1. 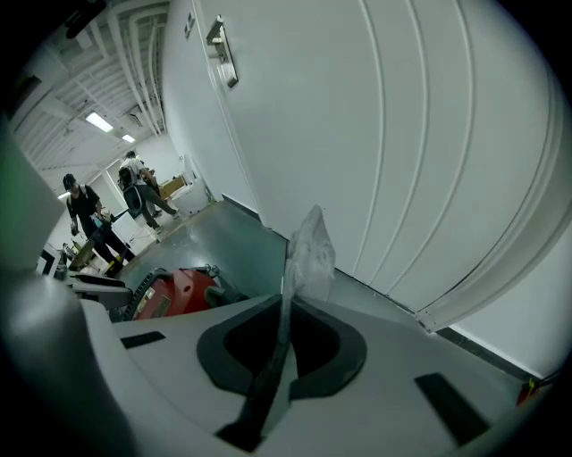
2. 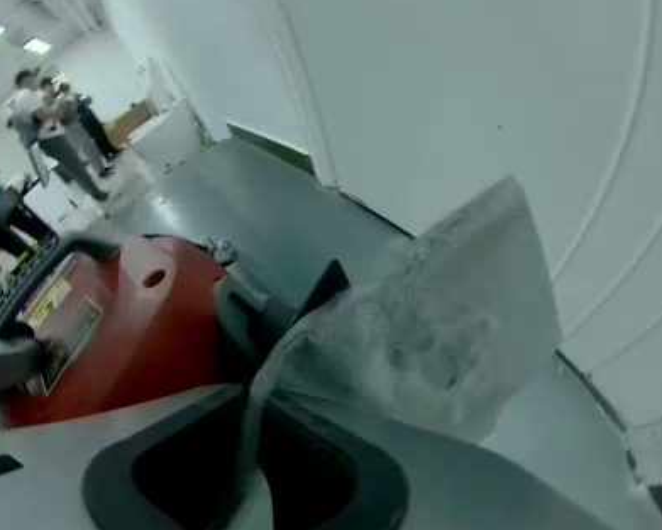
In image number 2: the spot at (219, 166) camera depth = 113 cm
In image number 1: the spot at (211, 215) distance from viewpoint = 131 cm
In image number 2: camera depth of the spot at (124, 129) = 227 cm
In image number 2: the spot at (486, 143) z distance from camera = 34 cm
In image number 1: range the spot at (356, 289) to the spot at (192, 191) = 262 cm
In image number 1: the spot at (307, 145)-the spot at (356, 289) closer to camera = the spot at (307, 145)
